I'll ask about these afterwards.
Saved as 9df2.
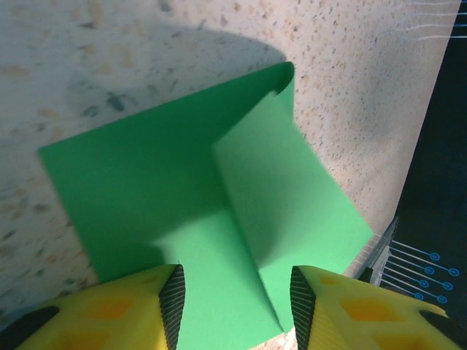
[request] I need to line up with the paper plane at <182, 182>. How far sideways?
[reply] 0.017 metres left
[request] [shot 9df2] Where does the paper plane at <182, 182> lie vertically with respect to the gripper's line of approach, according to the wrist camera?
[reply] 0.031 metres up
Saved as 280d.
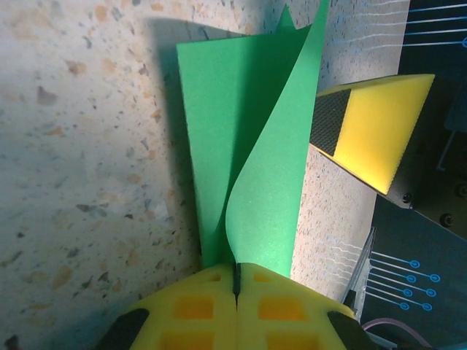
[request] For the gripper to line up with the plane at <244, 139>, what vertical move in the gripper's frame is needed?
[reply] 0.044 metres up
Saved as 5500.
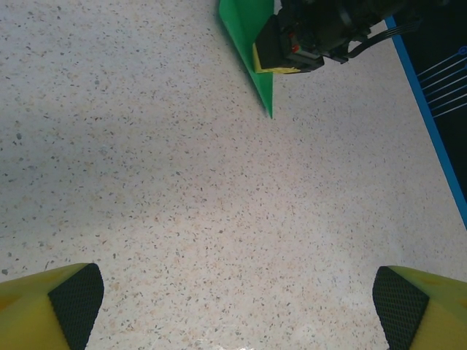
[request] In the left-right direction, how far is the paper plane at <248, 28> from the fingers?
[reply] 0.012 metres right
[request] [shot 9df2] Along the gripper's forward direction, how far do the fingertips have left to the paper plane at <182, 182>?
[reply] 0.009 metres
